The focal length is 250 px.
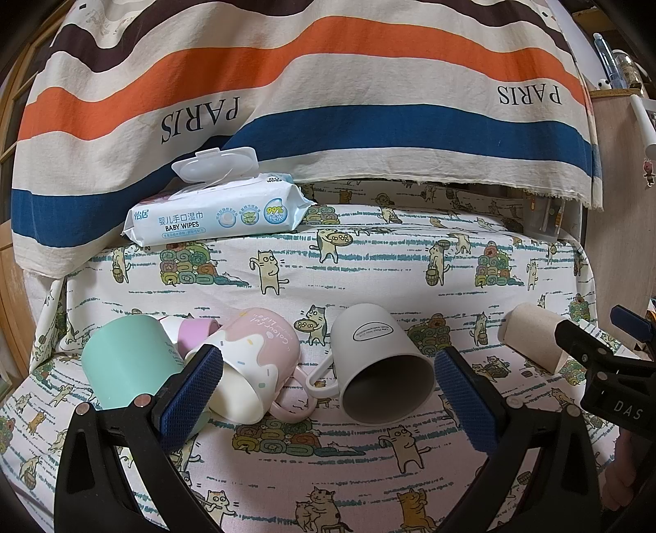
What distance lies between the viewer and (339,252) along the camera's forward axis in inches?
10.68

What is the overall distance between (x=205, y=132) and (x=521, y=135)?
0.47 meters

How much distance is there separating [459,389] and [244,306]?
0.25m

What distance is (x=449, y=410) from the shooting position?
0.664 feet

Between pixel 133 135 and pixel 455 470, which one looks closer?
pixel 455 470

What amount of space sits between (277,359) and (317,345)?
10.1 centimetres

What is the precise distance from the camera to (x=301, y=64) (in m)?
0.23

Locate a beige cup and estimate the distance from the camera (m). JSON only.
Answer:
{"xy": [537, 340], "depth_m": 0.238}

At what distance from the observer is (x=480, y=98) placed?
255 mm

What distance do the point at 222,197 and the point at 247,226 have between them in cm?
4.1

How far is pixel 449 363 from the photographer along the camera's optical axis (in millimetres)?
92

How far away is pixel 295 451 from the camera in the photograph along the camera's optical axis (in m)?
0.17

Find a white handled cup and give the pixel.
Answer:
[381,369]

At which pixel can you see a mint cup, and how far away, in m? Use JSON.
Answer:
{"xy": [123, 365], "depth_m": 0.123}

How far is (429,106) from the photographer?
10.46 inches

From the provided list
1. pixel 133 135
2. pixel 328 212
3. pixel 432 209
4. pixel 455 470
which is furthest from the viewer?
pixel 432 209

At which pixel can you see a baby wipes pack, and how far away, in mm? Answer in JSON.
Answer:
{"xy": [217, 213], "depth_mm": 233}

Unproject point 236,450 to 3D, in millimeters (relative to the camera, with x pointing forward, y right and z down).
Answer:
(162, -74, 146)

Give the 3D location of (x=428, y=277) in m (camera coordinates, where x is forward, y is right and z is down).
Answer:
(0.287, 0.124, 0.004)

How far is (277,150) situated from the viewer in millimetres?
298

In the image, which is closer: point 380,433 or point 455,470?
point 455,470
